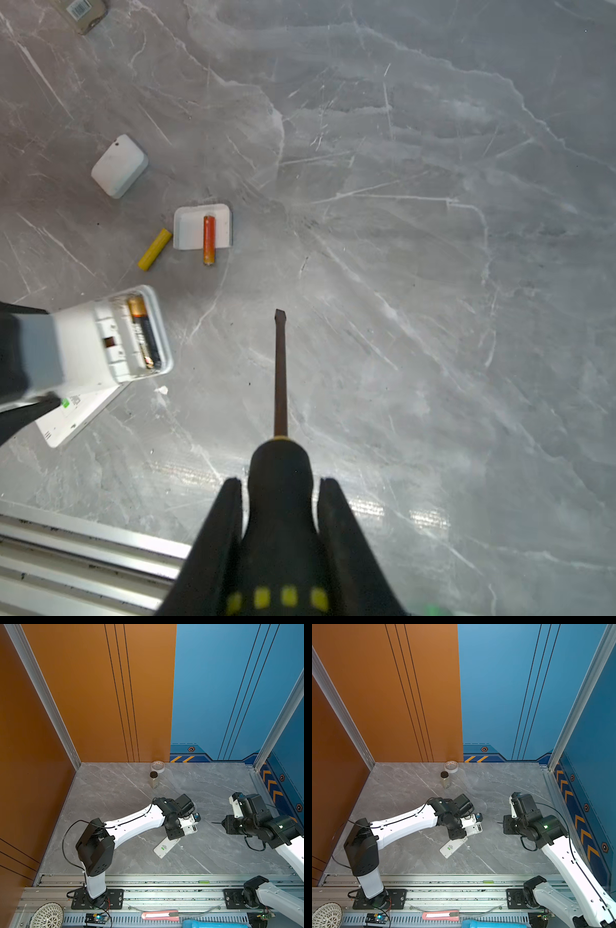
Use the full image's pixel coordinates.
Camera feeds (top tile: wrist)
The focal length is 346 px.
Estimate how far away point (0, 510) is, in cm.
35.2
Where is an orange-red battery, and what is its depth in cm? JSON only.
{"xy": [208, 240], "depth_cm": 31.9}
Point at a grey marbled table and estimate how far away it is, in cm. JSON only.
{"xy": [493, 266], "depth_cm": 27.5}
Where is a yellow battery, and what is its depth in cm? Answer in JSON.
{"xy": [155, 250], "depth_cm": 33.1}
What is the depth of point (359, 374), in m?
0.29
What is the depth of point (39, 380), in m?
0.13
